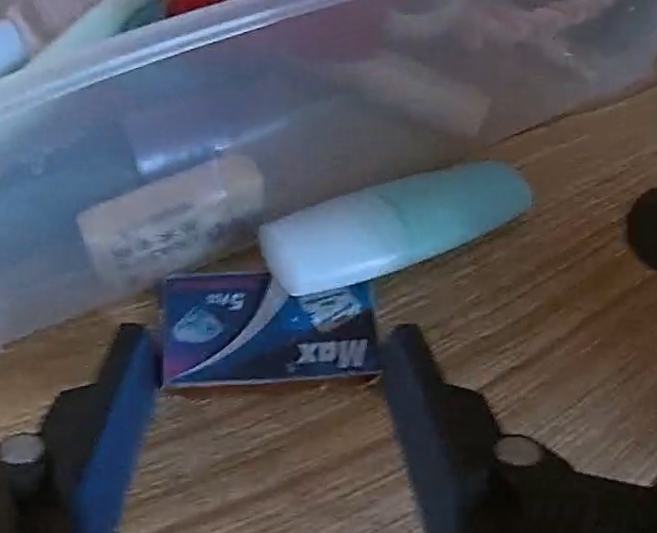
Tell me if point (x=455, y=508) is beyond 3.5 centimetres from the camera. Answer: Yes.
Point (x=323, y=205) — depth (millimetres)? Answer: 131 millimetres, roughly.
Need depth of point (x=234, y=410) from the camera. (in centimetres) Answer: Around 12 centimetres.
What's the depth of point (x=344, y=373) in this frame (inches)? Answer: 5 inches from the camera.
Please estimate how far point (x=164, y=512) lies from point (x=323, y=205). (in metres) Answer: It's about 0.08 metres.
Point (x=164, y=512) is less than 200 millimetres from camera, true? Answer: Yes.
